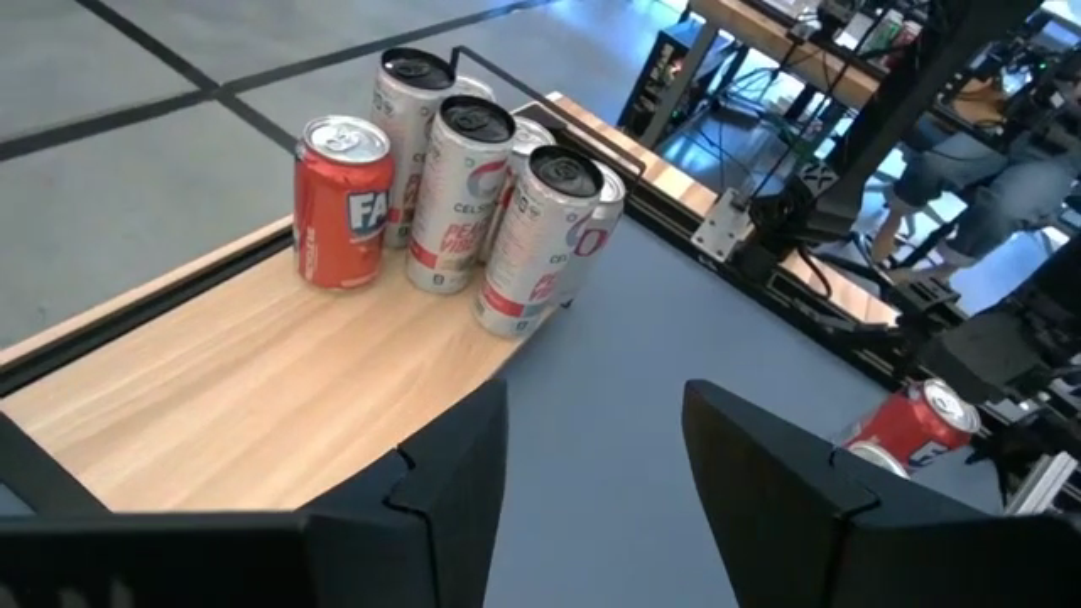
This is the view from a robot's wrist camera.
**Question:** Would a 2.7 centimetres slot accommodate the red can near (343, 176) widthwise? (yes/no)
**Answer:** No.

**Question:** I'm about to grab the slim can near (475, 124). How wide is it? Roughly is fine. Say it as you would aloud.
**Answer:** Six centimetres.

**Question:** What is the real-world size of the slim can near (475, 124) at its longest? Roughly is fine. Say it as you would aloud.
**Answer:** Sixteen centimetres.

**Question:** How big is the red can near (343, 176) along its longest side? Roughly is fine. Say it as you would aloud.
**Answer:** Thirteen centimetres.

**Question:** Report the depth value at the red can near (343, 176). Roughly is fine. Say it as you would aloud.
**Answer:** Thirty-seven centimetres.

